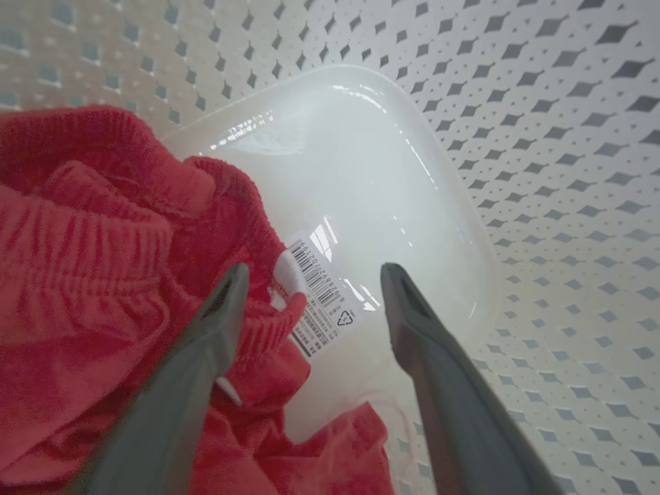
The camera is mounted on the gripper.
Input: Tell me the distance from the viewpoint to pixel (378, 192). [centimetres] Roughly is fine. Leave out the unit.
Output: 20
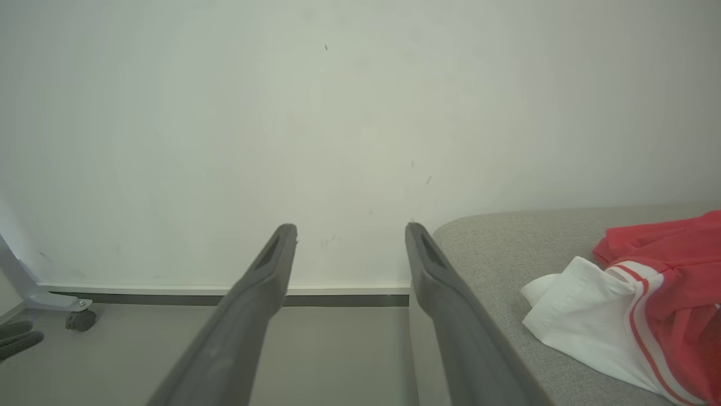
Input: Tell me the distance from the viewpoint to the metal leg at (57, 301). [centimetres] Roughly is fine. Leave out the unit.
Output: 71
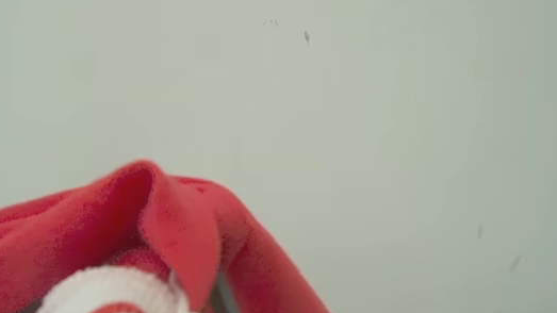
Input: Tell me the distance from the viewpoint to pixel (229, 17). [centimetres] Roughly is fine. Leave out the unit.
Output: 52
